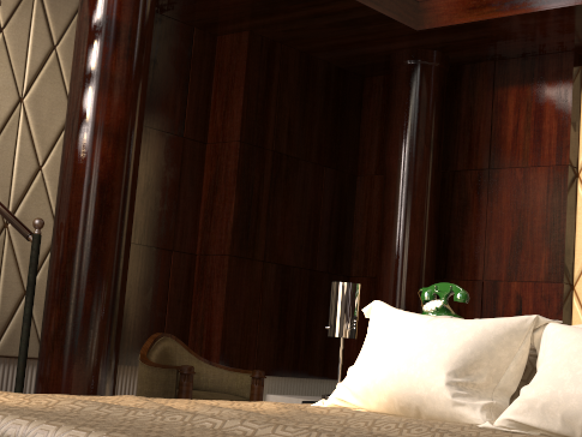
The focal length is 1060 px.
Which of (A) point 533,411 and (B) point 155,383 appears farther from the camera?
(B) point 155,383

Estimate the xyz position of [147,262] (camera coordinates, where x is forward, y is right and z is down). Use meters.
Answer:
(5.44, -0.74, 0.22)

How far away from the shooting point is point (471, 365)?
256cm

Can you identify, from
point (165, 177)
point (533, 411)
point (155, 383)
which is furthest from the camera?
point (165, 177)

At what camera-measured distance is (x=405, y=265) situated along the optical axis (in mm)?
5690

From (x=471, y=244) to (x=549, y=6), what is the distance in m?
1.42

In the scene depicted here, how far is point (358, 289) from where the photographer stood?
3.52m

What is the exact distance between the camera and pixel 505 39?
5530mm

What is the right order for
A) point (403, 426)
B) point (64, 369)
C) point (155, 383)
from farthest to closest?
point (155, 383) → point (64, 369) → point (403, 426)

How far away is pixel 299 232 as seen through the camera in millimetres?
6007

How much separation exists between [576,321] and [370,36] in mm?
1814

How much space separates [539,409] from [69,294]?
6.99 ft

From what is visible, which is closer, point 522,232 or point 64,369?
point 64,369

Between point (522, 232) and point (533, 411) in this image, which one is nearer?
point (533, 411)

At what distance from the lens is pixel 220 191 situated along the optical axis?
5.67m

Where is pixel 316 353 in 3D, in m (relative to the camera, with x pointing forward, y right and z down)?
(6.10, 0.14, 0.77)

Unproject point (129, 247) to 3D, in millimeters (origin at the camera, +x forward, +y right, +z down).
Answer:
(4138, -634, 115)

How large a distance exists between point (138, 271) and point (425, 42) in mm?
1945

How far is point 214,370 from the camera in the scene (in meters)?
4.99

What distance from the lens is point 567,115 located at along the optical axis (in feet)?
18.4

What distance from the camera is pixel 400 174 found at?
5.77m

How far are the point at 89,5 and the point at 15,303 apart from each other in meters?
1.48

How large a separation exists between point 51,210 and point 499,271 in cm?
238
